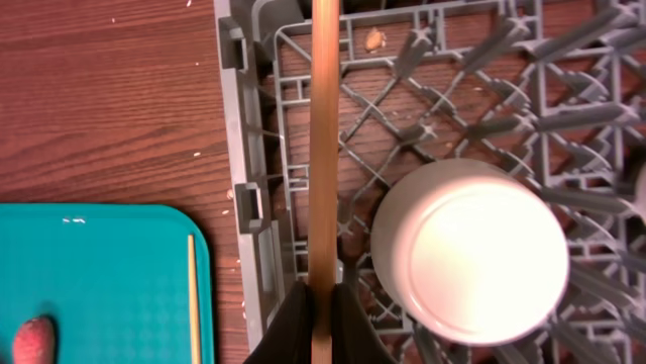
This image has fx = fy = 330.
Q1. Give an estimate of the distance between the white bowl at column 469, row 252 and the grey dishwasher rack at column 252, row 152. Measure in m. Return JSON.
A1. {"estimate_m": 0.142}

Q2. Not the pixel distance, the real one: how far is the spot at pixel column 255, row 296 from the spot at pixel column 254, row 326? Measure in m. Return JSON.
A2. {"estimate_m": 0.018}

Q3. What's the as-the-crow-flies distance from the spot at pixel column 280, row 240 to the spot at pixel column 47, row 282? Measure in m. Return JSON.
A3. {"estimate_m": 0.256}

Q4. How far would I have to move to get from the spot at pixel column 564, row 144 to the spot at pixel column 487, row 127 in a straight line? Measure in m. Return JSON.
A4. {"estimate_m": 0.084}

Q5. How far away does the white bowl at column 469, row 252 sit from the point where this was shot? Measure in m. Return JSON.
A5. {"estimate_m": 0.183}

